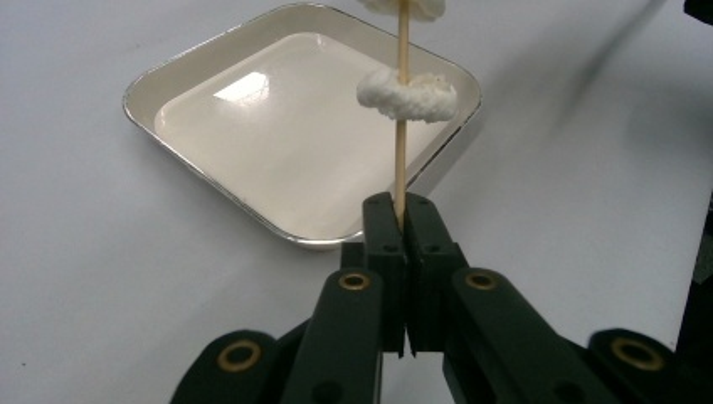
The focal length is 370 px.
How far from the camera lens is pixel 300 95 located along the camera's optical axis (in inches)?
8.50

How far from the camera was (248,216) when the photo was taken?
0.547ft

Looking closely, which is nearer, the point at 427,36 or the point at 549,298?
the point at 549,298

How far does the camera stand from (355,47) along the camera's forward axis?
246mm

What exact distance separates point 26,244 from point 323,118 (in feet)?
0.48

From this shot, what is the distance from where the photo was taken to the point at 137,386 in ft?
0.40

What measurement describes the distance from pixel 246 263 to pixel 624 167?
20.8 centimetres

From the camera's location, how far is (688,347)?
14.8cm

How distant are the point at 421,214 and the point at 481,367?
0.134ft

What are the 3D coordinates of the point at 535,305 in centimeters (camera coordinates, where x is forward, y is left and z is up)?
(15.1, -7.4, -4.3)

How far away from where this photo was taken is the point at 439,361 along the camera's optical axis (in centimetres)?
13.5

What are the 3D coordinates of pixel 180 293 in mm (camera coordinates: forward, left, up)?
(143, 69, -36)

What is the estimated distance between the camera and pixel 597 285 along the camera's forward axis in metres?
0.16

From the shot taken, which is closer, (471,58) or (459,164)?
(459,164)

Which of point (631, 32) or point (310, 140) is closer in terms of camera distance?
point (310, 140)

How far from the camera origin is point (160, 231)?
159mm

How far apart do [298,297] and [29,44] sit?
0.24 metres

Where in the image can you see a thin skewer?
(401, 150)
